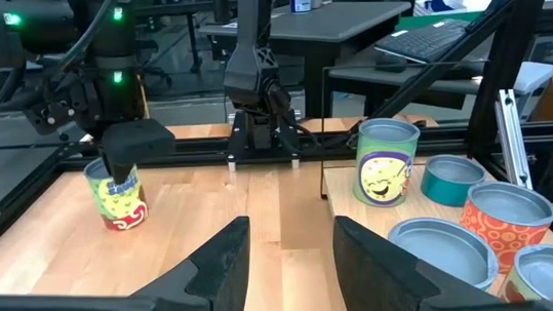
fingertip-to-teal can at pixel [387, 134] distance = 308 mm
